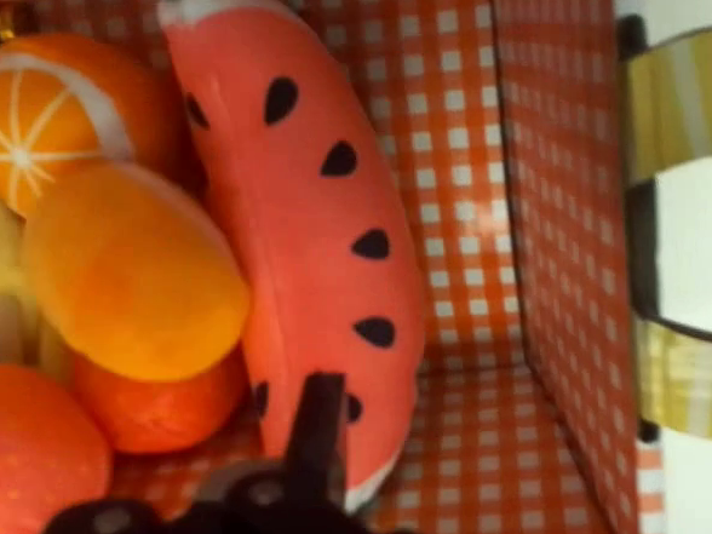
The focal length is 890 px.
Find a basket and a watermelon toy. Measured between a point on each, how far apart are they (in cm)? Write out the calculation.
Basket: at (562, 212), depth ≈ 19.5 cm
Watermelon toy: at (320, 250), depth ≈ 20.7 cm
Difference across the image ≈ 5.5 cm
Depth difference = 20.7 − 19.5 = 1.2 cm
Distance = √(difference across the image² + depth difference²) = √(5.5² + 1.2²) = 5.6 cm
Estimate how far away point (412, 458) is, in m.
0.240
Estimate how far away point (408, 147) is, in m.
0.263
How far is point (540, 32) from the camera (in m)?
0.191
